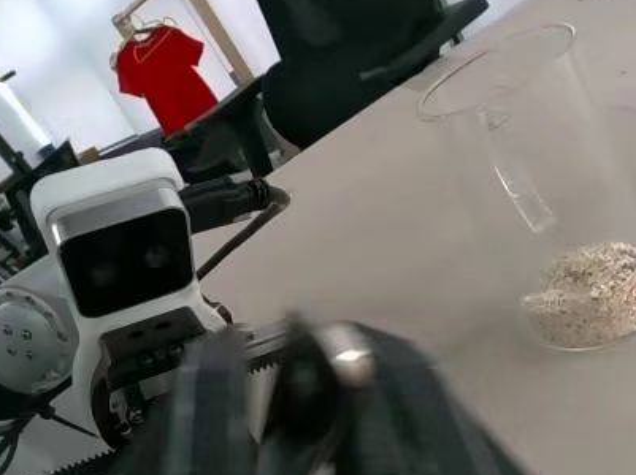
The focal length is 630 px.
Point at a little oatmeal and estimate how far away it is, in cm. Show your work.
Pixel: (595, 295)
Edges: (571, 250), (616, 339)
Span in pixels = sqrt((616 - 571)**2 + (339 - 250)**2) = 100 px
Actual span ~ 4.1 cm
Depth = focal length * actual span / span in pixels = 630 * 4.1 / 100 = 25.8 cm
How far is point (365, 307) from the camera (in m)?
0.39
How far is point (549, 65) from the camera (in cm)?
20.9
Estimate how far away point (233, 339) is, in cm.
9.1
